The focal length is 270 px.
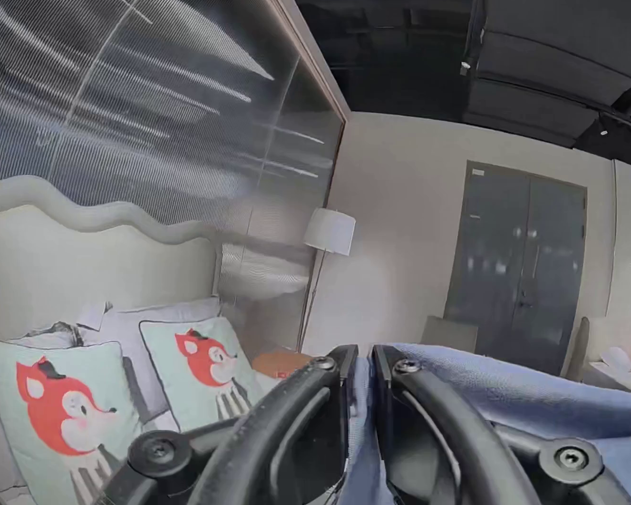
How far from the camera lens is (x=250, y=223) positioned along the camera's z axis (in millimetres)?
1680

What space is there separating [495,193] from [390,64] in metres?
2.015

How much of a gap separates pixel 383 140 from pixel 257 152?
5.248 feet

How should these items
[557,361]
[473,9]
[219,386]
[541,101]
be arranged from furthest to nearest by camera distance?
[557,361] → [541,101] → [473,9] → [219,386]

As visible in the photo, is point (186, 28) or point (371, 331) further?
point (371, 331)

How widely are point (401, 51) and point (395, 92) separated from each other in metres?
0.610

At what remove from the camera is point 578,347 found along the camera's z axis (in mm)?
1681

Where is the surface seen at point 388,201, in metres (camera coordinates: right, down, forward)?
(0.719, -0.509, 2.578)

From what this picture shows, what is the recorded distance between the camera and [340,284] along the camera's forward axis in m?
2.679

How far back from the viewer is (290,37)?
5.040 feet

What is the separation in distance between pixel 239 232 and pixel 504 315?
240.3 cm

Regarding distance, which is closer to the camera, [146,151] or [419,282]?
[146,151]

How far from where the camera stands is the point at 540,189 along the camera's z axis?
6.574ft

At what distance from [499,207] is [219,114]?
8.169 feet

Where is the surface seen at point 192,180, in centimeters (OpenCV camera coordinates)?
(-58.8, -32.3, 118.0)

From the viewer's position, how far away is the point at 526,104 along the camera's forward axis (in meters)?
1.650

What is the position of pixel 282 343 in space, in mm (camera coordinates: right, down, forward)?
(-303, 772, 2253)

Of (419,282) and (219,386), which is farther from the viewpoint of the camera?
(419,282)

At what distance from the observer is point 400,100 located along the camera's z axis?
260.5 centimetres

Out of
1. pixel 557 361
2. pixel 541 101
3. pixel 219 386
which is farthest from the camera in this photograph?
pixel 557 361

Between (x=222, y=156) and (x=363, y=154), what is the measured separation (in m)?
1.793

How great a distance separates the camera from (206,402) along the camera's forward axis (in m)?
0.731

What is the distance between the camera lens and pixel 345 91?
113.22 inches
